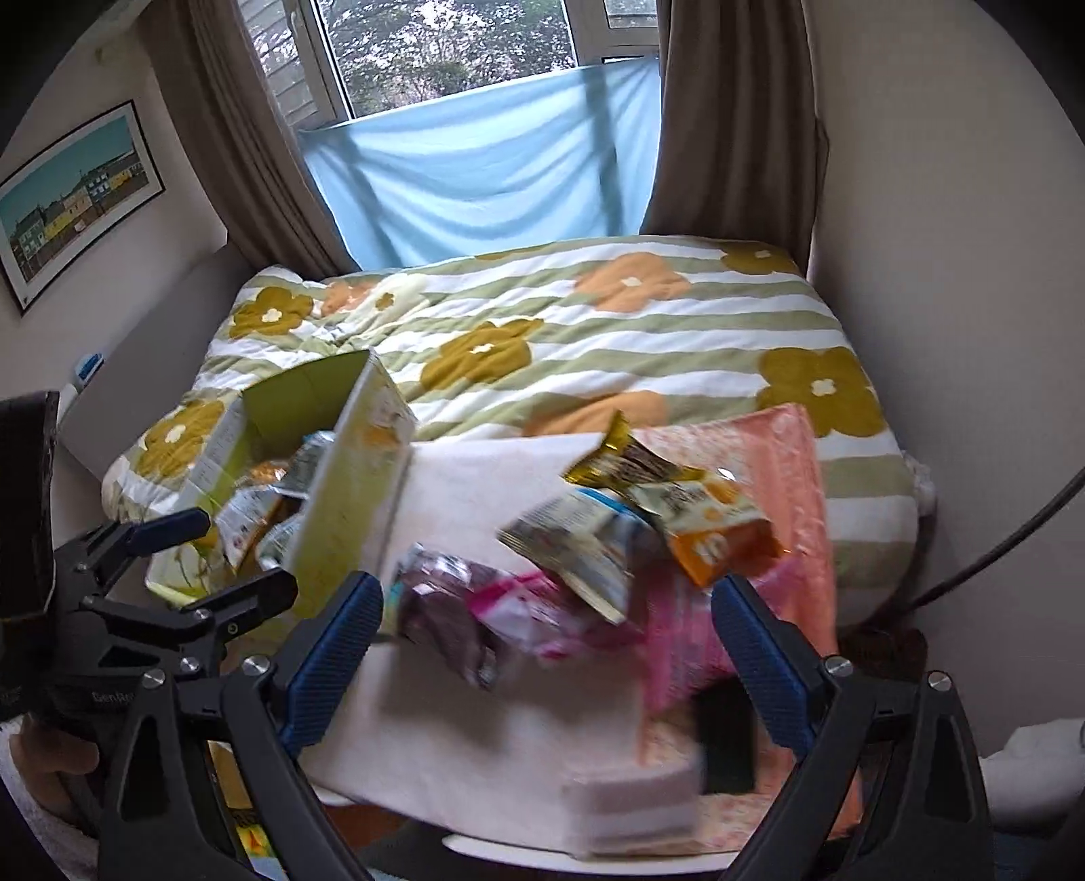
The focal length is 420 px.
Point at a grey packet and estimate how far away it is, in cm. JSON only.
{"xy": [584, 549], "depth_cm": 28.1}
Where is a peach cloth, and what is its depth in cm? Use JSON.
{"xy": [794, 475], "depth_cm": 34.4}
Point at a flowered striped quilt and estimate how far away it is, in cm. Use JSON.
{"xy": [577, 339], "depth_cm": 86.3}
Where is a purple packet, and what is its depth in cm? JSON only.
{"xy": [447, 610], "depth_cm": 28.3}
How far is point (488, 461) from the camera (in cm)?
46.0
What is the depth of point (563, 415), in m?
0.731
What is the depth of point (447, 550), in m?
0.396
